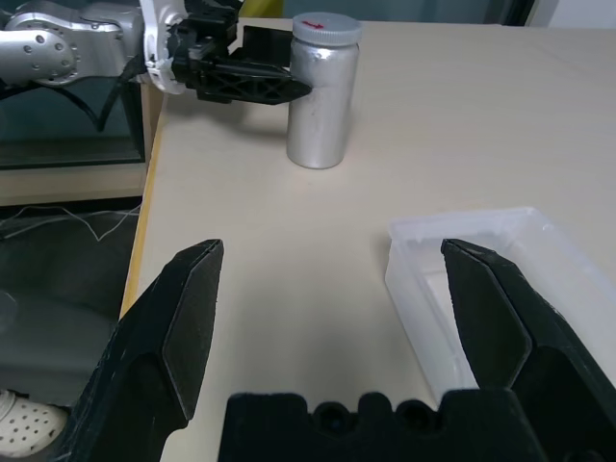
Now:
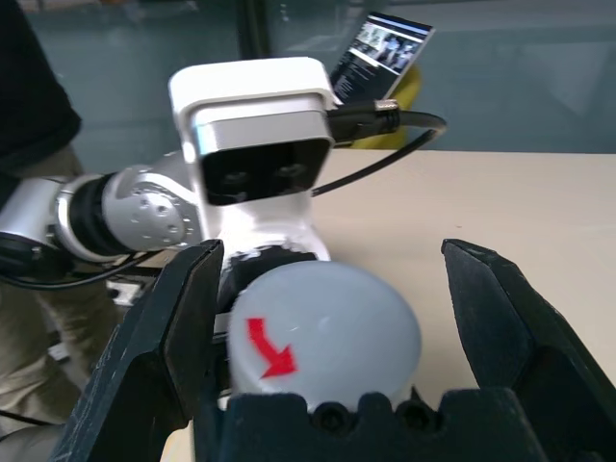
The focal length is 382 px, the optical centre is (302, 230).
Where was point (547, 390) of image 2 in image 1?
on the gripper
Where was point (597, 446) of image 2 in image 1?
on the gripper
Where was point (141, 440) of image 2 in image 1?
on the gripper
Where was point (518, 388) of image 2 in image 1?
on the gripper
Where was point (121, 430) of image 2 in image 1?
on the gripper
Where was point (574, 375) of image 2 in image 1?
on the gripper
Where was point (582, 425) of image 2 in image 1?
on the gripper
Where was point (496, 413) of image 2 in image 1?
on the gripper
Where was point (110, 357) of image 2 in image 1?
on the gripper
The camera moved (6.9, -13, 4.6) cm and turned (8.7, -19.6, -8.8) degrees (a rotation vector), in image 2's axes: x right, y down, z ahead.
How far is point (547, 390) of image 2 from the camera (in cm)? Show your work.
Match in image 1: it moves with the camera, so can't triangulate
Depth by eye: about 7.8 cm
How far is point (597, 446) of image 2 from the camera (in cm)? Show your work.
Match in image 1: it moves with the camera, so can't triangulate
Depth by eye: about 6.7 cm
